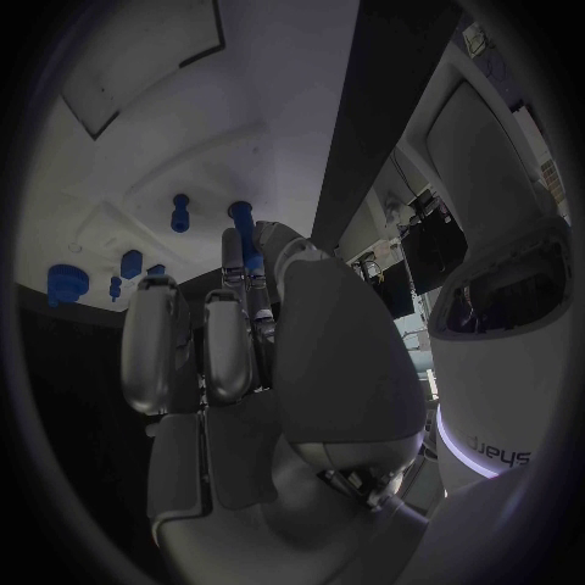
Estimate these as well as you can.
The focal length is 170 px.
* **d(the surface at <268, 167>, the surface at <266, 213>):** 50mm
* **the surface at <318, 178> distance from the surface at <344, 205>:** 69mm
* **the surface at <266, 213> z distance from camera:** 158mm
* **nearer of the surface at <344, 205> and the surface at <260, 212>:** The surface at <260, 212>
* **the surface at <268, 167> depth estimate:** 109mm
* **sensor-to-surface at <318, 178> distance:** 139mm
* **range to the surface at <150, 258>:** 140mm
* **depth to the surface at <256, 204>:** 140mm
